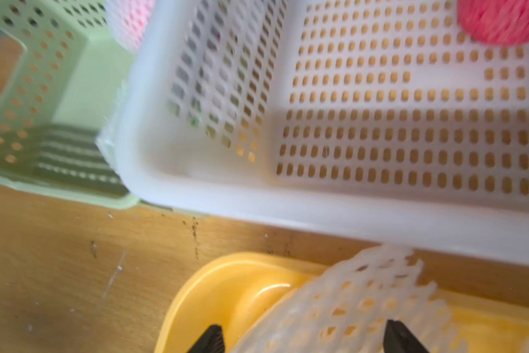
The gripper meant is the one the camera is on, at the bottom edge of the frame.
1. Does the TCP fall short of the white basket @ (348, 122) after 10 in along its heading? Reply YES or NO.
NO
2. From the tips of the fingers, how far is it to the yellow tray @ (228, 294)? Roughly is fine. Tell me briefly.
Distance from the fingertips to the yellow tray: 3 in.
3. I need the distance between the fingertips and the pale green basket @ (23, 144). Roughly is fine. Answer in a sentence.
The distance from the fingertips to the pale green basket @ (23, 144) is 15 in.
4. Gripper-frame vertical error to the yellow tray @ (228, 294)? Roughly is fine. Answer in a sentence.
For the arm to point straight at the yellow tray @ (228, 294), its up/down shift in the tool frame is 2 in down.
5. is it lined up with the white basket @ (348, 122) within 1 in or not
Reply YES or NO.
NO
